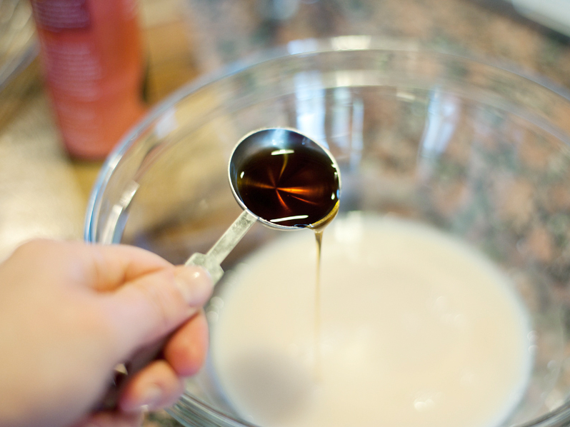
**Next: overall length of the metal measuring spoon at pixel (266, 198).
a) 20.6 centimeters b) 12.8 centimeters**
b)

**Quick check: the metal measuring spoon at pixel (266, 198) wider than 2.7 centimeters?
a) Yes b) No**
a)

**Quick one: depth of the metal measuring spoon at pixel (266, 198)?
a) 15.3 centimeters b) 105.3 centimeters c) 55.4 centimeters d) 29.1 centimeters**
d)

